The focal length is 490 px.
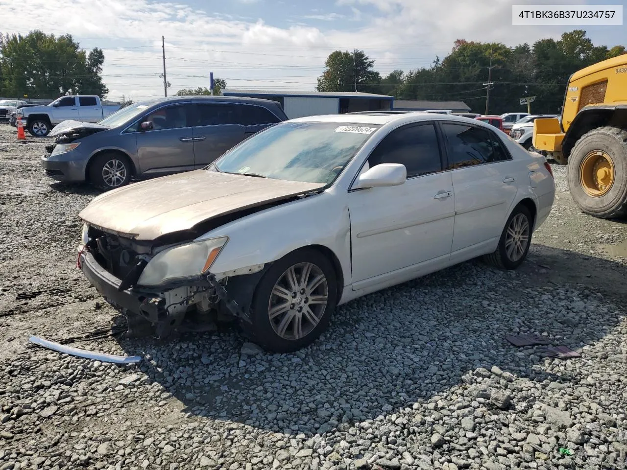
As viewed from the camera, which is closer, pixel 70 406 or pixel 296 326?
pixel 70 406

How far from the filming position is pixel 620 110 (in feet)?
24.9

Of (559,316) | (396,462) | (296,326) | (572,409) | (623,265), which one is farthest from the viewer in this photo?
(623,265)

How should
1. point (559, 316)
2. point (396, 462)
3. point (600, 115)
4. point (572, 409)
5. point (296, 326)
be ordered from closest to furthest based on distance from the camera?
point (396, 462)
point (572, 409)
point (296, 326)
point (559, 316)
point (600, 115)

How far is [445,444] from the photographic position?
8.63 ft

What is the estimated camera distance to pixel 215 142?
945 centimetres

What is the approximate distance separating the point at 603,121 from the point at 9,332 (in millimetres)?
8888

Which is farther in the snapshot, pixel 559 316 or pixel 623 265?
pixel 623 265

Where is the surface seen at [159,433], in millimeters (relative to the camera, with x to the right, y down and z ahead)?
(-834, 1075, 2650)

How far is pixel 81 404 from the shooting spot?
288 cm

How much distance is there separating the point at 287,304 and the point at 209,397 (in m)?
0.80

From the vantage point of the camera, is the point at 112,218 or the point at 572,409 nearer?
the point at 572,409

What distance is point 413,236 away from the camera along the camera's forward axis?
419 centimetres

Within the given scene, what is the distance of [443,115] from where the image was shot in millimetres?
4770

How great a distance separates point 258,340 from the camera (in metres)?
3.33

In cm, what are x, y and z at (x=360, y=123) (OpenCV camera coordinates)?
(42, -100, 439)

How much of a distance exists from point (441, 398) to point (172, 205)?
87.3 inches

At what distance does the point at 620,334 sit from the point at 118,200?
165 inches

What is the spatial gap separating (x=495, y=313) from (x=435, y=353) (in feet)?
3.55

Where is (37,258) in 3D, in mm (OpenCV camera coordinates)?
(-3090, 261, 5492)

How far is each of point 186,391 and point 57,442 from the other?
74cm

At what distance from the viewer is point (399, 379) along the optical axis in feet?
10.6

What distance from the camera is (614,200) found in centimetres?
750
